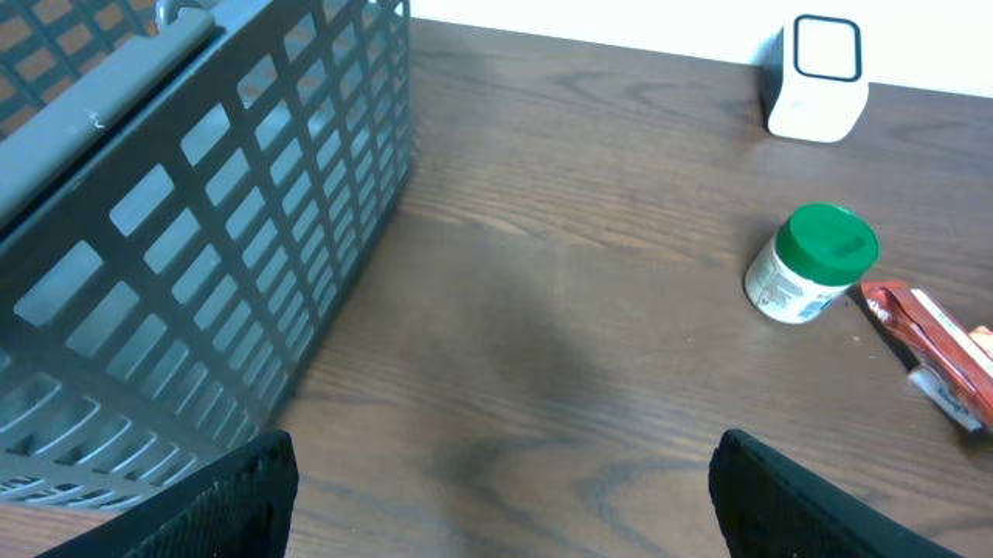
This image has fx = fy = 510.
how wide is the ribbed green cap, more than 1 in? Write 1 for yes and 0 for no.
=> 1
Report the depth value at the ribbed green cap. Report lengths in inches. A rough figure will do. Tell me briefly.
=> I'd say 15 in.
